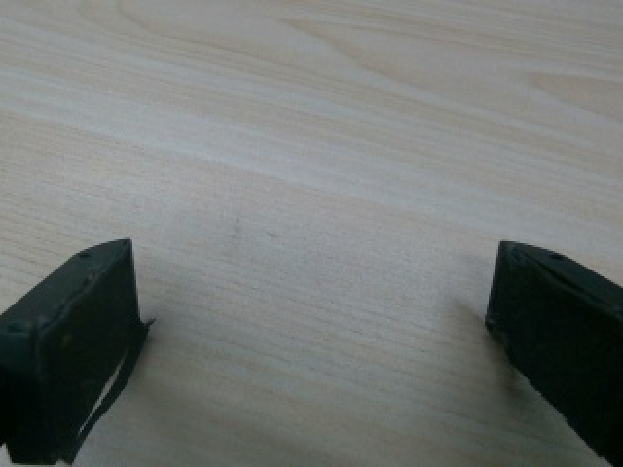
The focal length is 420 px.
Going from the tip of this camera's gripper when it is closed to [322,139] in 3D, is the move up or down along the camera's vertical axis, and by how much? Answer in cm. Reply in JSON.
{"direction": "up", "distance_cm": 3.8}

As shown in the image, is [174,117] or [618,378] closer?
[618,378]

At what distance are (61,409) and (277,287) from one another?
0.058 meters

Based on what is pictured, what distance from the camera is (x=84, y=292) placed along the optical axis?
0.214ft

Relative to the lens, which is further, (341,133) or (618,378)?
(341,133)

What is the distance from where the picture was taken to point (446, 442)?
0.310 ft

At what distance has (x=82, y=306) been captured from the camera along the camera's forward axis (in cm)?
6.4

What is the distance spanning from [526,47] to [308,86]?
3.24 inches

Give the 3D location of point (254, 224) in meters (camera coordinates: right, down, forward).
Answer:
(-0.016, -0.002, 0.116)

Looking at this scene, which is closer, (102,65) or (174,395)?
(174,395)

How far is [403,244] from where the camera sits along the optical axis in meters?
0.117

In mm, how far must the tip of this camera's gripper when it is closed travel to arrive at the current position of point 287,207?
19

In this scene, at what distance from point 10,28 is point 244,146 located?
4.09 inches

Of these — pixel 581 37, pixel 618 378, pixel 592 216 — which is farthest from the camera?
pixel 581 37

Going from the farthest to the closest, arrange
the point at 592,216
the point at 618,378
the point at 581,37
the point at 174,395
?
the point at 581,37
the point at 592,216
the point at 174,395
the point at 618,378

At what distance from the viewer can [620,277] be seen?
0.387ft

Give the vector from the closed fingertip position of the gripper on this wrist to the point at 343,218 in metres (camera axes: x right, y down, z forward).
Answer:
(0.010, -0.013, 0.007)

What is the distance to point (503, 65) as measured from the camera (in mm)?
154

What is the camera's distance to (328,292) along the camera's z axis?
0.356 ft

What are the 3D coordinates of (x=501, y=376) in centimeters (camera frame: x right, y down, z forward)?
(4.4, 3.3, 10.2)

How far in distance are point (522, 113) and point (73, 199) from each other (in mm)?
143

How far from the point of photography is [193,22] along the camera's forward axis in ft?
0.494

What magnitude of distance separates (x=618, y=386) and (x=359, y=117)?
0.098m

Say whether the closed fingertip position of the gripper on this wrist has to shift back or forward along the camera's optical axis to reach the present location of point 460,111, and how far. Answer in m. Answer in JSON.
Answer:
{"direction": "forward", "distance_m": 0.029}

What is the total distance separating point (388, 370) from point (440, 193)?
54 millimetres

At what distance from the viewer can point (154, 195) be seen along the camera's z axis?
11.8cm

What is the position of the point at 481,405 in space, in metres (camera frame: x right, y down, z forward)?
(0.038, 0.039, 0.099)
